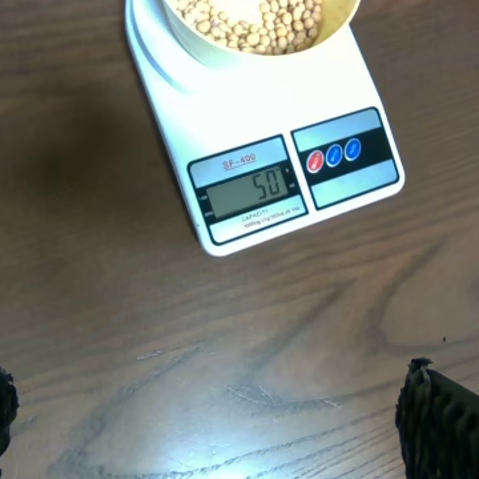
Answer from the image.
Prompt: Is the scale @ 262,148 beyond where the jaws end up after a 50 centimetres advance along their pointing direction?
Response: no

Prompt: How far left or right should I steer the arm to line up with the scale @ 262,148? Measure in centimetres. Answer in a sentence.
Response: The arm's lateral step to align the jaws with the scale @ 262,148 is 3.2 centimetres right.

